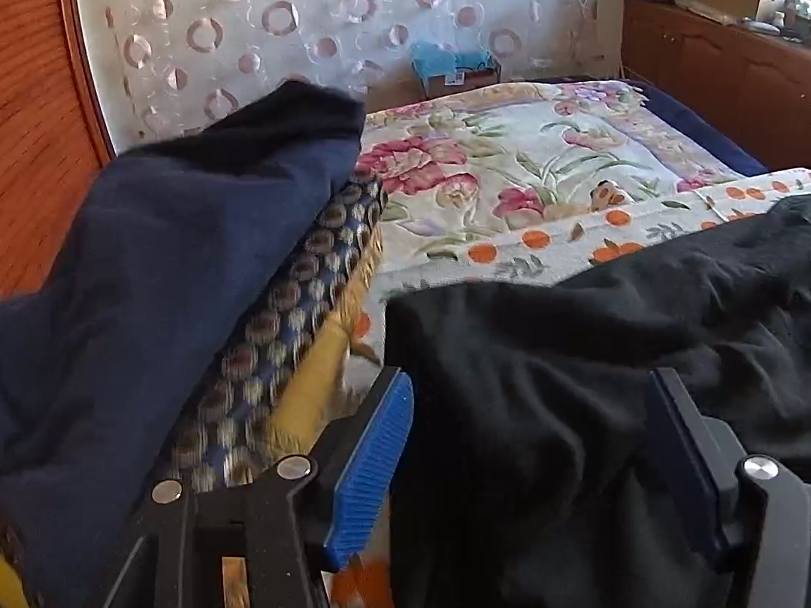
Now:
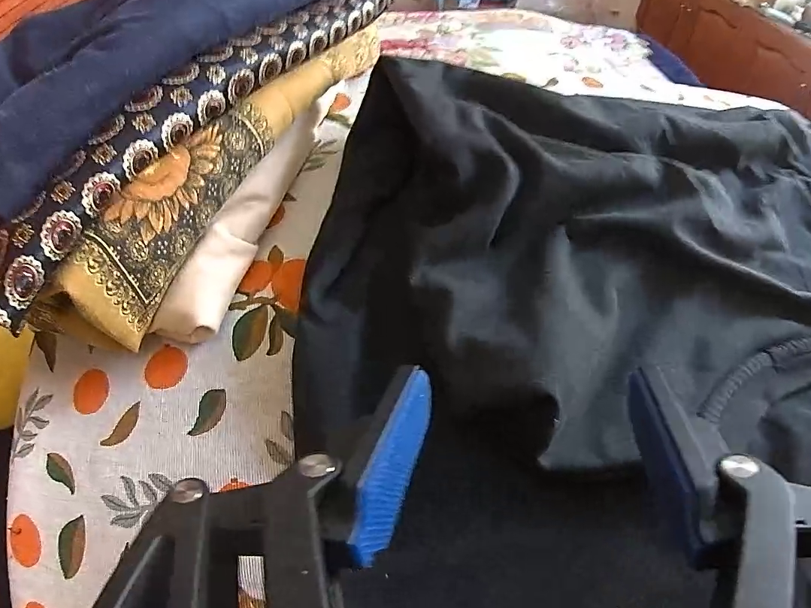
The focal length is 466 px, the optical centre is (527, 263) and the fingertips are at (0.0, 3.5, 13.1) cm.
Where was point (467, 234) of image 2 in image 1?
[545, 524]
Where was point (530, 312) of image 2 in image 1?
out of view
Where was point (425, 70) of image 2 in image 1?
[448, 319]
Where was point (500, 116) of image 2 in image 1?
[544, 361]
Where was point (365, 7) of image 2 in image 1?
[358, 232]
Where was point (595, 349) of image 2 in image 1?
out of view
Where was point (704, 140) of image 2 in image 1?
[753, 289]
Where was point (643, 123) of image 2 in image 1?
[692, 298]
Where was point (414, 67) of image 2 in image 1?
[435, 318]
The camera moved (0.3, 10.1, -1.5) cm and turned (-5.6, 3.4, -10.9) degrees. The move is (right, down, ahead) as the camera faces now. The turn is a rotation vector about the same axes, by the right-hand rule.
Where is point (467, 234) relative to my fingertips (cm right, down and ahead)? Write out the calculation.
Same point in image 1: (545, 524)
Lens distortion: too large to triangulate
Depth by eye: about 19.6 cm
Right of the camera = (x - centre x) * depth / focal length = (467 - 527) * 19.6 / 466 = -2.5 cm
Down from the camera = (y - centre y) * depth / focal length = (234 - 263) * 19.6 / 466 = -1.2 cm
Offset = (right, down, depth) - fingertips = (-2.5, -1.2, 19.6) - (0.0, 3.5, 13.1) = (-2.5, -4.7, 6.5) cm
Between the fingers? no
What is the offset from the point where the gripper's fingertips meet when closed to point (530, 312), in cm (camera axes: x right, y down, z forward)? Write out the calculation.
Same point in image 1: out of view, so can't triangulate
Depth by eye: about 18.5 cm
Right of the camera = (x - centre x) * depth / focal length = (530 - 527) * 18.5 / 466 = 0.1 cm
Down from the camera = (y - centre y) * depth / focal length = (312 - 263) * 18.5 / 466 = 1.9 cm
Offset = (right, down, depth) - fingertips = (0.1, 1.9, 18.5) - (0.0, 3.5, 13.1) = (0.1, -1.6, 5.4) cm
Between the fingers? no
